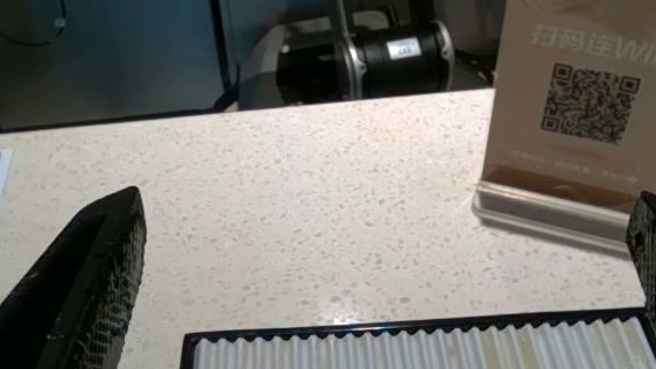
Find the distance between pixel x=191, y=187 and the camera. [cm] 47.9cm
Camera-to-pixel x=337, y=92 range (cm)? 153.5cm
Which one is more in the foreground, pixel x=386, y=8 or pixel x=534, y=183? pixel x=534, y=183
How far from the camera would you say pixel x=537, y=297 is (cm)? 40.8cm
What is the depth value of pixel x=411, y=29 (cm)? 128.7cm
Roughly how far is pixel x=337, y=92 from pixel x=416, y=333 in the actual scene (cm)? 133.3cm
